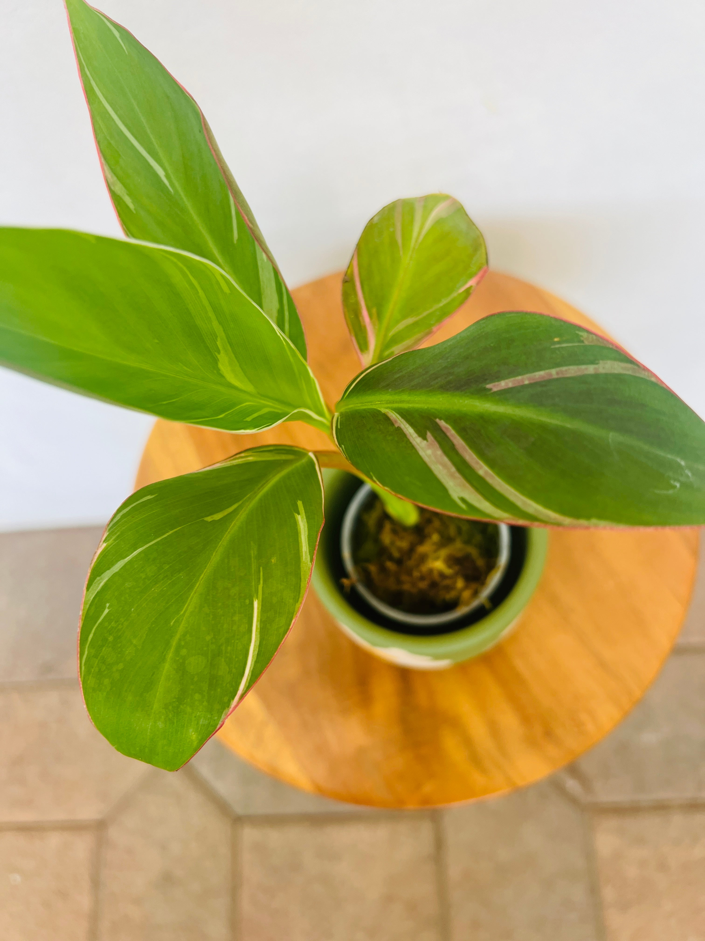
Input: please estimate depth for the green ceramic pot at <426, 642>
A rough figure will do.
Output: 0.52 meters
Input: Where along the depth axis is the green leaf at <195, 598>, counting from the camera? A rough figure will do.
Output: 0.38 meters
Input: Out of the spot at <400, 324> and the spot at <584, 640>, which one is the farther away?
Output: the spot at <584, 640>
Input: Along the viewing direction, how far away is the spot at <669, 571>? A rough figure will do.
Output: 0.63 meters
